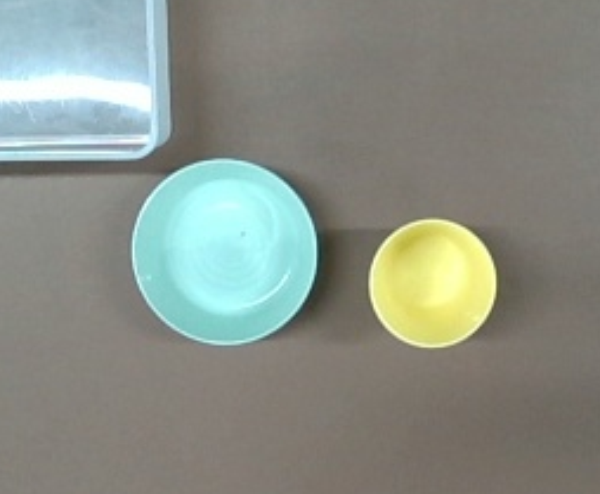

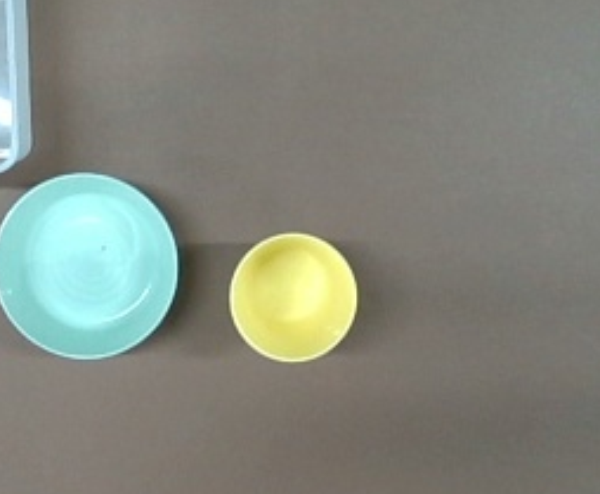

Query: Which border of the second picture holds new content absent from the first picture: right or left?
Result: right
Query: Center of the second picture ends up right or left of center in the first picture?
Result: right
